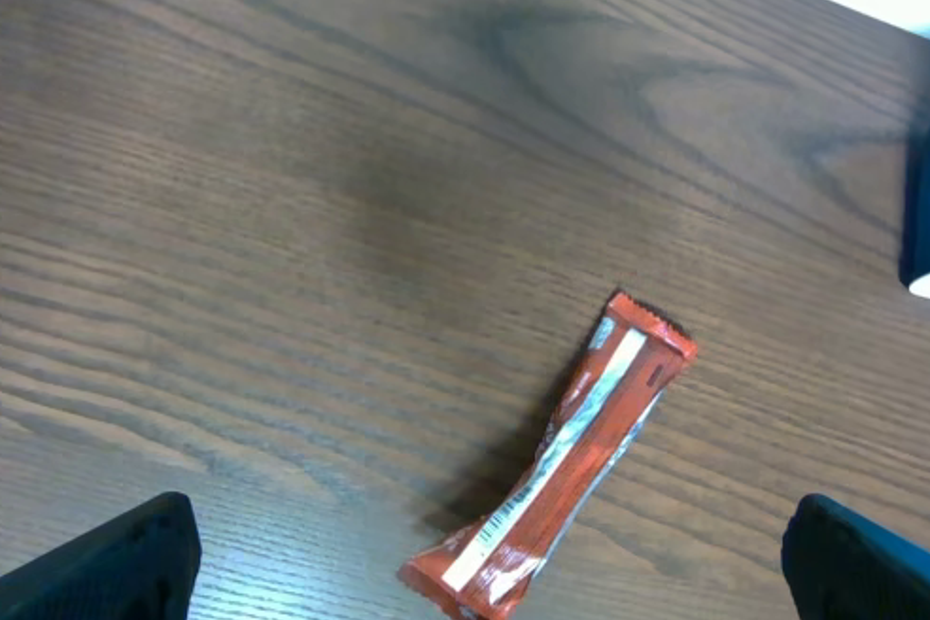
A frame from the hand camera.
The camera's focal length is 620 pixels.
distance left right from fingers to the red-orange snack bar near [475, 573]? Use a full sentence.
The side-to-side move that centers the gripper on the red-orange snack bar is 0.006 metres left.
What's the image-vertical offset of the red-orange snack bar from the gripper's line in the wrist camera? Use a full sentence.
From the hand camera's perspective, the red-orange snack bar is offset from the gripper centerline by 0.140 metres down.
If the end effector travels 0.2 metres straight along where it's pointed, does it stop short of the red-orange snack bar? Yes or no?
No
